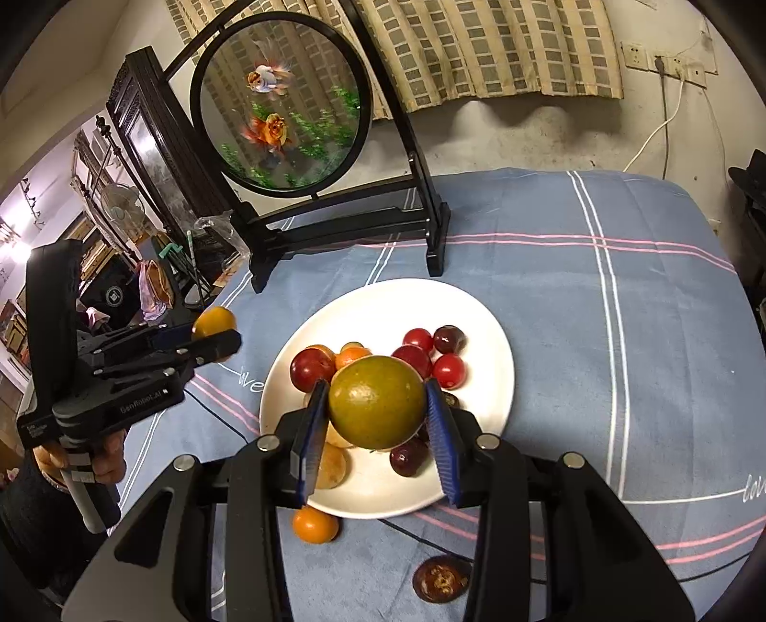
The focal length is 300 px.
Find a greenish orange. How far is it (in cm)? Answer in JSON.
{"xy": [376, 402], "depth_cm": 9.8}
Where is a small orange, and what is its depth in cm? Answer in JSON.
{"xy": [315, 524], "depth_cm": 19.0}
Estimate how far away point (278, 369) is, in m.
0.324
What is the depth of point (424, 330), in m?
0.283
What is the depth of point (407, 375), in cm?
10.7
